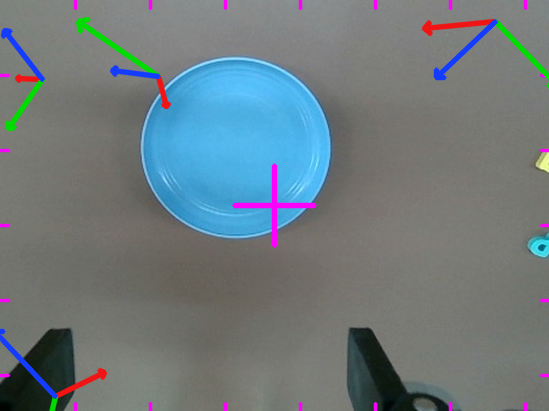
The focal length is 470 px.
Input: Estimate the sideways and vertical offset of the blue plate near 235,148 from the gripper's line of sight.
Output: Approximately 4 millimetres to the right and 47 millimetres up.
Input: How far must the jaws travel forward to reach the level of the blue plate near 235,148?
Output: Around 346 millimetres forward.
